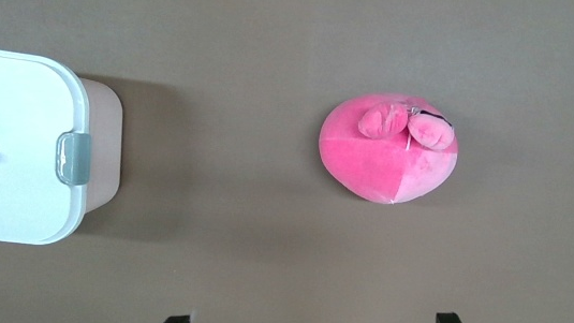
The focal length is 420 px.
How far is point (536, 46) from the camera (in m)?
0.616
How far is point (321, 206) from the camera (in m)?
0.662
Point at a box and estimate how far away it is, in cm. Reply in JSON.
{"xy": [43, 147], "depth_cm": 50.8}
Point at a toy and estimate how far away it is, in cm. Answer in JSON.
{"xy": [388, 147], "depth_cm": 49.3}
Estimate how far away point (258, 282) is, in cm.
68.3
